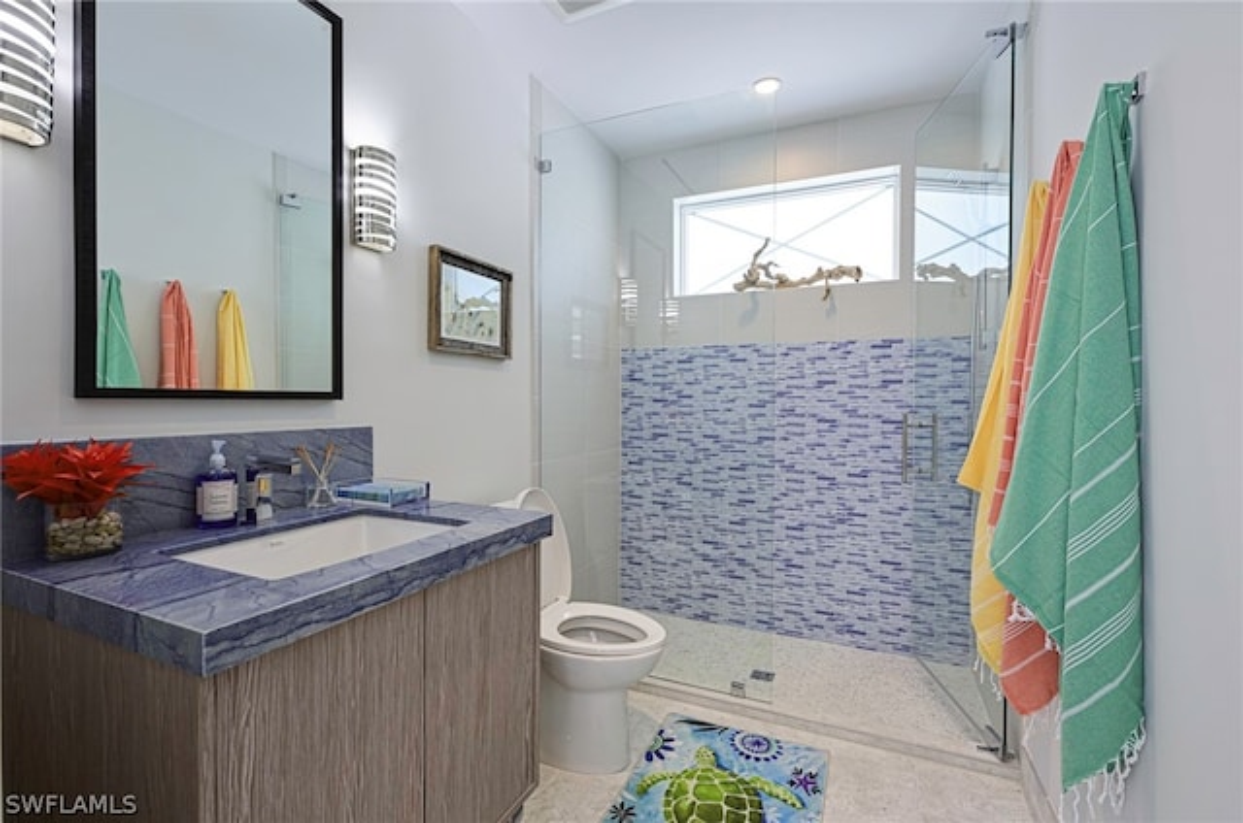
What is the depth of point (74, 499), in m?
1.000
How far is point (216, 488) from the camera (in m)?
1.272
